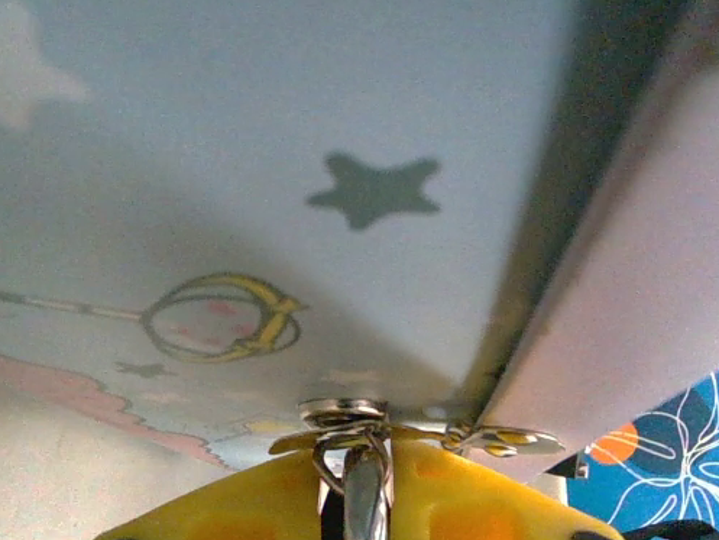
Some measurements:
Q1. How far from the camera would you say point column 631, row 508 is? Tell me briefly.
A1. 63.1 centimetres, roughly.

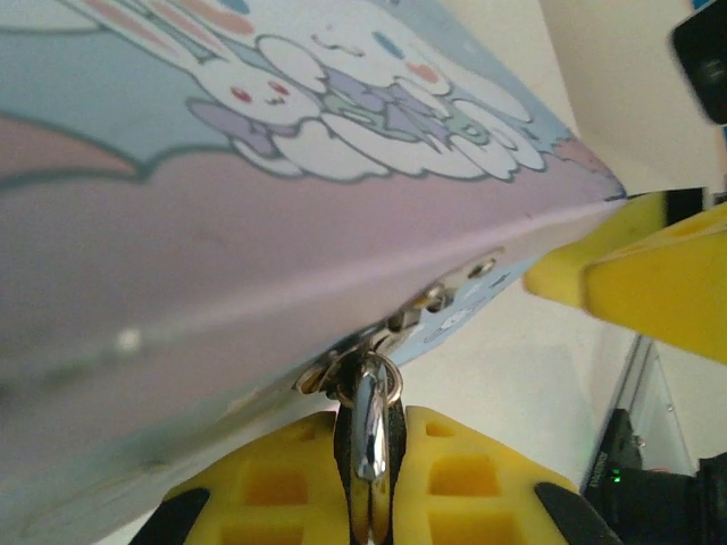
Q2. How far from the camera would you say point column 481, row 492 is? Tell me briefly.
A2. 7.0 centimetres, roughly.

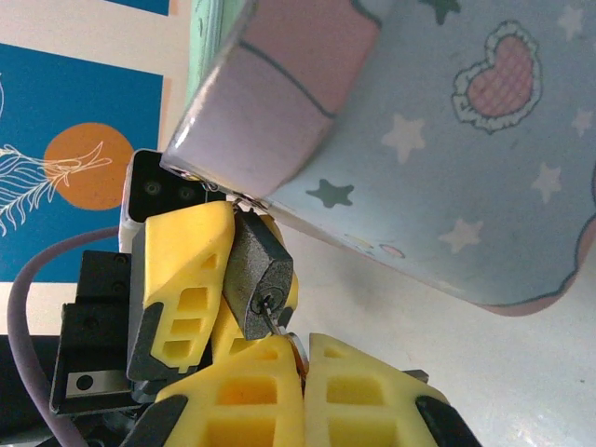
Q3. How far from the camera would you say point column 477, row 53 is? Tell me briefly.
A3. 6.2 centimetres, roughly.

